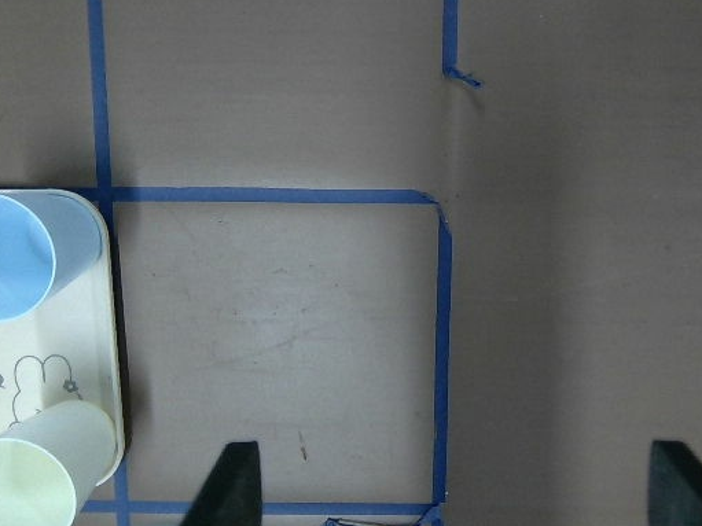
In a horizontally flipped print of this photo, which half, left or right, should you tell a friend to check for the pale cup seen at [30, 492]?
right
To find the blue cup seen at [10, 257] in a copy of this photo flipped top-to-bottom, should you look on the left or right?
left
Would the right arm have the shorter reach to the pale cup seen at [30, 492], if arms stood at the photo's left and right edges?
no
